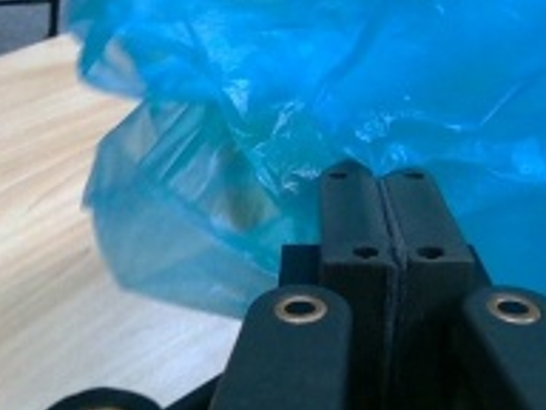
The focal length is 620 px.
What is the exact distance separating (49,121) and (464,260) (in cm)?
40.5

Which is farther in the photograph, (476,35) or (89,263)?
(89,263)

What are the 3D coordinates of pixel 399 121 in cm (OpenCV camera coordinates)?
(2.6, -1.7, 12.5)

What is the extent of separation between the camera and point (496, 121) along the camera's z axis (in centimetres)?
12.0

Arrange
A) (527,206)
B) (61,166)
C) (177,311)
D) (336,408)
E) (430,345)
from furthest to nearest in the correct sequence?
(61,166) → (177,311) → (527,206) → (430,345) → (336,408)

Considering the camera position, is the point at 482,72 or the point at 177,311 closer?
the point at 482,72

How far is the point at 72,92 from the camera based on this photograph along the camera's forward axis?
0.460 metres

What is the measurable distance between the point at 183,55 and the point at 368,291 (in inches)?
3.26

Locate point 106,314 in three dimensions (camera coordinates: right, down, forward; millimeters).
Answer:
(-89, 59, 340)

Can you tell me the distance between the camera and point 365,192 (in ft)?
0.324

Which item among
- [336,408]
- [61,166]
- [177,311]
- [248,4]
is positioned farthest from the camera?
[61,166]

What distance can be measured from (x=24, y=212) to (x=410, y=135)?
30.9 cm

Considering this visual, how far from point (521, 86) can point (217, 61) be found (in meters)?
0.065

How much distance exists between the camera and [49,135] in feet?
1.396

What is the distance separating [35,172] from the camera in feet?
1.314

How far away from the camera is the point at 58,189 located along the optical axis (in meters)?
0.394

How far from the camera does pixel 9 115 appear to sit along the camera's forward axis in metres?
0.433

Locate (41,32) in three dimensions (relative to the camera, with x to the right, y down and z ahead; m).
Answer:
(-0.557, -0.416, 1.518)

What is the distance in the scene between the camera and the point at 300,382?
0.198ft

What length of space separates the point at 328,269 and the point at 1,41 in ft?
5.189

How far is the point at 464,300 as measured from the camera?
73 millimetres

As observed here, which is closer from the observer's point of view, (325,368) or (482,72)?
(325,368)

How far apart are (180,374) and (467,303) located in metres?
0.270
